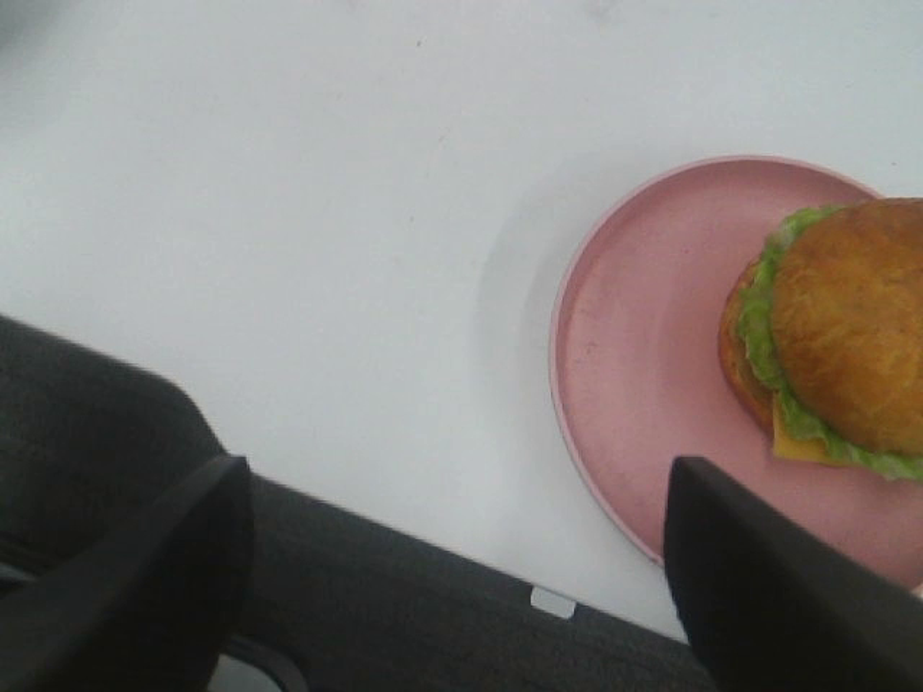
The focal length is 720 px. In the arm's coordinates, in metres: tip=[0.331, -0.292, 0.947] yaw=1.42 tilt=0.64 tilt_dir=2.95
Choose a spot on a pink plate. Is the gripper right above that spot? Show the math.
Pink plate: at (635, 348)
Spot straight below the gripper: (437, 512)
Error right in the image ≈ 0.091 m
Error up in the image ≈ 0.073 m
Image right, in the arm's axes = (cos(yaw), sin(yaw)) = (cos(1.42), sin(1.42)) = (0.150, 0.989)
Image up, in the arm's axes = (-sin(yaw), cos(yaw)) = (-0.989, 0.150)
Move = error right × image right + error up × image up = 0.091 × (0.150, 0.989) + 0.073 × (-0.989, 0.150) = (-0.059, 0.101) m
Goal = tip + move = (0.331, -0.292) + (-0.059, 0.101) = (0.272, -0.191) m
Distance to move = √((-0.059)² + 0.101²) = 0.117 m
Lined up (within 0.02 m)? 0.117 ≥ 0.02, so no
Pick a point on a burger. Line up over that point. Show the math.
Burger: at (837, 339)
Spot straight below the gripper: (437, 512)
Error right in the image ≈ 0.127 m
Error up in the image ≈ 0.053 m
Image right, in the arm's axes = (cos(yaw), sin(yaw)) = (cos(1.42), sin(1.42)) = (0.150, 0.989)
Image up, in the arm's axes = (-sin(yaw), cos(yaw)) = (-0.989, 0.150)
Move = error right × image right + error up × image up = 0.127 × (0.150, 0.989) + 0.053 × (-0.989, 0.150) = (-0.033, 0.134) m
Goal = tip + move = (0.331, -0.292) + (-0.033, 0.134) = (0.298, -0.158) m
Distance to move = √((-0.033)² + 0.134²) = 0.138 m
Lined up before the move (within 0.02 m)? 0.138 ≥ 0.02, so no
